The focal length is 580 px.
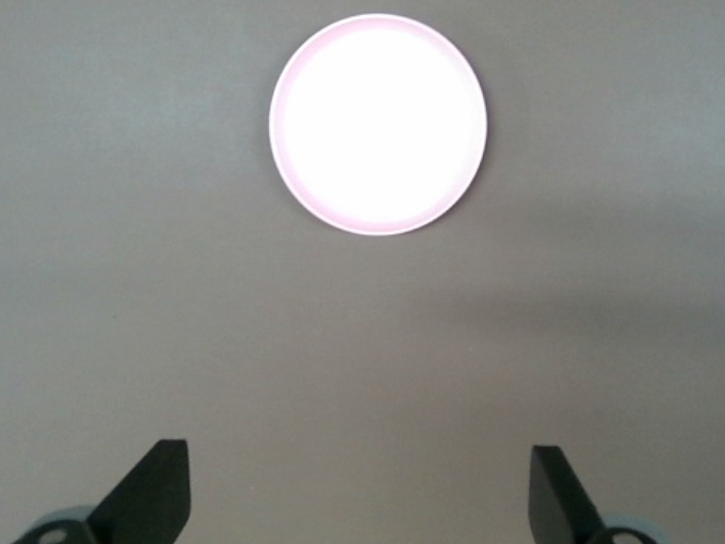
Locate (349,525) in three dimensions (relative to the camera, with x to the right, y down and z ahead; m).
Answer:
(-0.014, 0.276, 0.638)

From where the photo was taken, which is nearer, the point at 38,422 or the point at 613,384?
the point at 613,384

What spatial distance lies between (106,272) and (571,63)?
500mm

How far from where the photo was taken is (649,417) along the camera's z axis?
58.7cm

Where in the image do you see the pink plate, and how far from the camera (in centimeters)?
(378, 123), 54.5 centimeters

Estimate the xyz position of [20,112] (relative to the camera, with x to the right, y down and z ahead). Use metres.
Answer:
(-0.331, -0.155, 0.576)

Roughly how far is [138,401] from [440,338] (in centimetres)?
32.5

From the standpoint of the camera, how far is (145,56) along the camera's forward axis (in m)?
0.555

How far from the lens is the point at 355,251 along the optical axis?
0.576m

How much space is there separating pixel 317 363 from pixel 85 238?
0.265 meters

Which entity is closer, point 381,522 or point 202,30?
point 202,30

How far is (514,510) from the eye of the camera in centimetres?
61.9

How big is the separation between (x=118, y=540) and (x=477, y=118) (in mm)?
482

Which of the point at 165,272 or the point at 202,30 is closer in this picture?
the point at 202,30

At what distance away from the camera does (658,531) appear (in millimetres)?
611

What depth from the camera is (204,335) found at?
0.607m

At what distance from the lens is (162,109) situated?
0.564 metres

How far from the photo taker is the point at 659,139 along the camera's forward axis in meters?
0.530
